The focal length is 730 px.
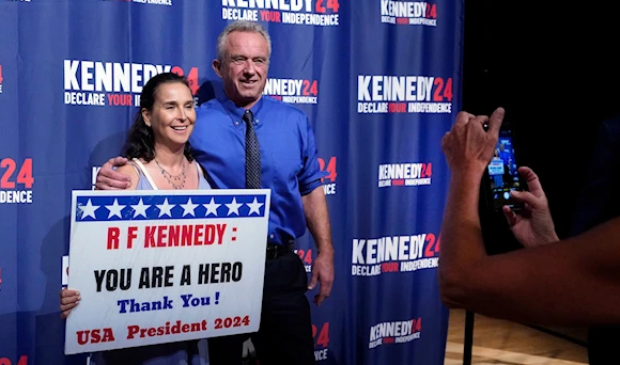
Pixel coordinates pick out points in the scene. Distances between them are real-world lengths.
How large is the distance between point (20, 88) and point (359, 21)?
1652 mm

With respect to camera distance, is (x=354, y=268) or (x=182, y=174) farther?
(x=354, y=268)

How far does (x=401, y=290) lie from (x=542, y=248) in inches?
114

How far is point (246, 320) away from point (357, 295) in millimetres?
1306

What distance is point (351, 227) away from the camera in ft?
12.3

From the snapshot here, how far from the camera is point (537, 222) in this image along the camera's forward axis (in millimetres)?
1661

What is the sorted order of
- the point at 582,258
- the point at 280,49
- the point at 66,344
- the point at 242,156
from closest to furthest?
the point at 582,258 → the point at 66,344 → the point at 242,156 → the point at 280,49

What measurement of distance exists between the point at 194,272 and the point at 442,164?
6.28 ft

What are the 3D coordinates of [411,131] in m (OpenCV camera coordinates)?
(0.53, -0.27, 3.89)

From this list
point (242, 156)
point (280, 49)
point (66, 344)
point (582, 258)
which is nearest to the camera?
point (582, 258)

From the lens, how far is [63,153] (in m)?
3.04

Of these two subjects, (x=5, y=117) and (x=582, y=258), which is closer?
(x=582, y=258)

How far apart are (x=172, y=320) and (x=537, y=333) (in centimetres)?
355

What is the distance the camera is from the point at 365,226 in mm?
3795

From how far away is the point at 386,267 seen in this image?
388cm

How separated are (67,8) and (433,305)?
2.40 m

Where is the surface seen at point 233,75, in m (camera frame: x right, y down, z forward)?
(-0.30, -0.43, 2.92)

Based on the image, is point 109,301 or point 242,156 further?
point 242,156

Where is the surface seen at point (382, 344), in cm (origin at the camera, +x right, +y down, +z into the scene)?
(38, 86, 390)

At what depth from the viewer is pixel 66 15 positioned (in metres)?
3.01

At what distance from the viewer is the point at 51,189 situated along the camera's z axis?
3.03 metres

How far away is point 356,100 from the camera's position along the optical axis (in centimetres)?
371

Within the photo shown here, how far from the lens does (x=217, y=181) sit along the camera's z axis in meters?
2.86
